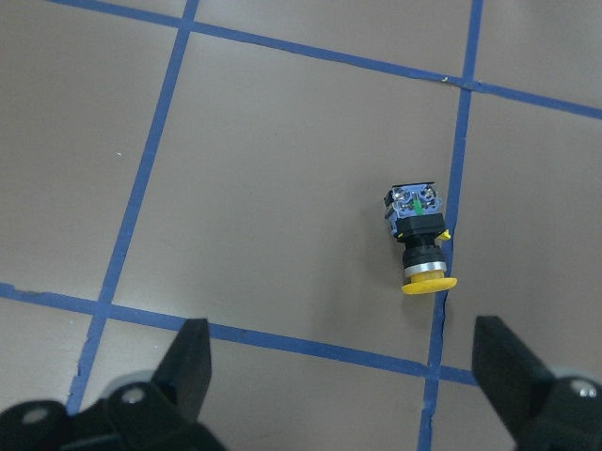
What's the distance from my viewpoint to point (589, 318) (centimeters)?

34.2 centimeters.

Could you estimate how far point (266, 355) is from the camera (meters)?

0.314 meters.

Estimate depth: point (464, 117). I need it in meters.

0.371 meters.

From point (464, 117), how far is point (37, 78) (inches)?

13.6 inches.

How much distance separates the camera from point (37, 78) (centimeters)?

34.4 centimeters.

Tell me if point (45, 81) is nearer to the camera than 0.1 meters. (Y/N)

N.

